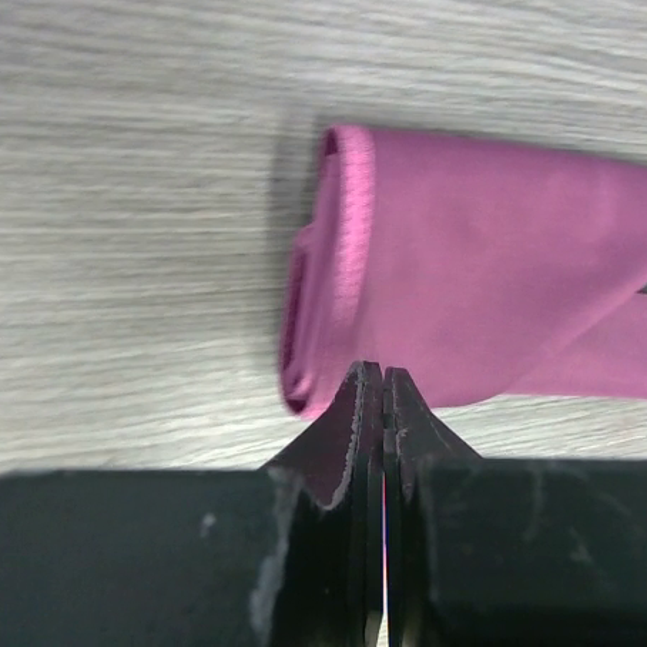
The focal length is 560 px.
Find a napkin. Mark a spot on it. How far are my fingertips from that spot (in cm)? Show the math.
Where the fingertips would meet: pixel (380, 376), depth ~ 14.9 cm
Napkin: pixel (482, 265), depth ~ 17.4 cm
Forward = object depth - fingertip depth = 17.4 - 14.9 = 2.5 cm
Right of the fingertips ~ 3.1 cm
Down from the fingertips ~ -3.1 cm
Straight-line distance = sqrt(forward**2 + right**2 + down**2) = sqrt(2.5**2 + 3.1**2 + (-3.1)**2) = 5.0 cm
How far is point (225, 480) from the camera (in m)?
0.034
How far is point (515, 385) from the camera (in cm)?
20.0
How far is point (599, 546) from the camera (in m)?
0.031
